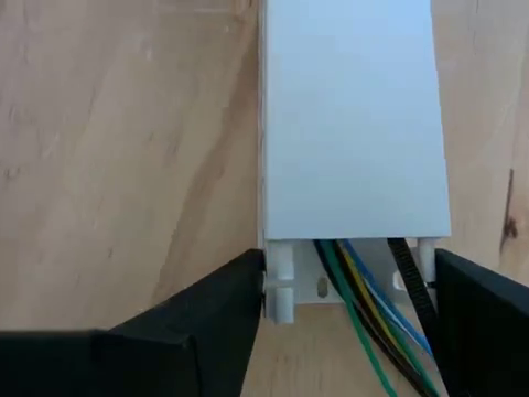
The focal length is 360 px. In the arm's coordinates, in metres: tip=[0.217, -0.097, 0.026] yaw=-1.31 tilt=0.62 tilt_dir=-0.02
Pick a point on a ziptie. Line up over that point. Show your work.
Ziptie: pixel (410, 280)
Spot straight below the gripper: (330, 266)
Gap right in the image ≈ 0.015 m
Gap up in the image ≈ -0.005 m
Image right, in the arm's axes = (cos(yaw), sin(yaw)) = (cos(-1.31), sin(-1.31)) = (0.258, -0.966)
Image up, in the arm's axes = (-sin(yaw), cos(yaw)) = (0.966, 0.258)
Move = gap right × image right + gap up × image up = 0.015 × (0.258, -0.966) + (-0.005) × (0.966, 0.258) = (-0.001, -0.016) m
Goal = tip + move = (0.217, -0.097) + (-0.001, -0.016) = (0.216, -0.113) m
Length of the move = √((-0.001)² + (-0.016)²) = 0.016 m
Lined up already (within 0.02 m)? 0.016 < 0.02, so yes
